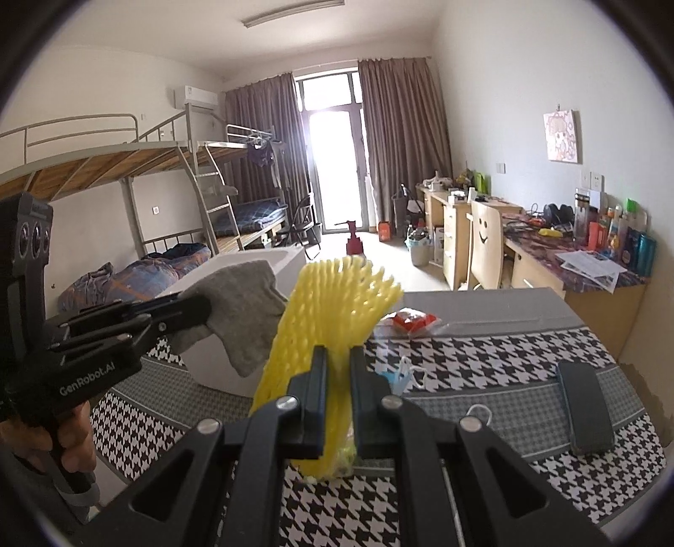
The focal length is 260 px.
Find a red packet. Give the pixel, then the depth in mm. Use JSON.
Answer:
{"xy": [411, 322], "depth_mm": 426}

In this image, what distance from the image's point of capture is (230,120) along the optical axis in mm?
3309

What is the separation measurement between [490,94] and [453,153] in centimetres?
155.7

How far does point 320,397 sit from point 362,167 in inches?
157.58

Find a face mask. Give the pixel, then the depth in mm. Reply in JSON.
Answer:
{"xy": [400, 377], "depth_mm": 240}

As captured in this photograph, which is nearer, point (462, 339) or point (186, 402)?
point (186, 402)

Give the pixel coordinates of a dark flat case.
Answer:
(584, 410)

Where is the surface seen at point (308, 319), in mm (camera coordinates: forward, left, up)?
(141, 16, -18)

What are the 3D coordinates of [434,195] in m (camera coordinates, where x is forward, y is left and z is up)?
(2.178, -0.900, 0.844)

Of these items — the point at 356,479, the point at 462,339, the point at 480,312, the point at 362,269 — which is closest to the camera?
the point at 362,269

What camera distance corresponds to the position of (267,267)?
19.5 cm

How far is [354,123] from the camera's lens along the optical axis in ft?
10.91

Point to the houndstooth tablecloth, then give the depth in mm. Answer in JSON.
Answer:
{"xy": [497, 337], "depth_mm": 380}

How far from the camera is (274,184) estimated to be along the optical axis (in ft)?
11.02

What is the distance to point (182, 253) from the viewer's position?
70.68 inches

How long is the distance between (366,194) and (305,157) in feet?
3.58

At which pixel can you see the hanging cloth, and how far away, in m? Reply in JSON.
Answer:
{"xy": [244, 307], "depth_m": 0.176}

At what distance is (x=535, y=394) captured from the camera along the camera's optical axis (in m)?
0.26

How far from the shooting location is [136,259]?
2.06 metres

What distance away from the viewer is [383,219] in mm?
3677

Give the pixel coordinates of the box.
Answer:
(270, 257)

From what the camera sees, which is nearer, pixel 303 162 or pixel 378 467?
pixel 378 467

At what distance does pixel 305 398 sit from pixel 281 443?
0.073ft
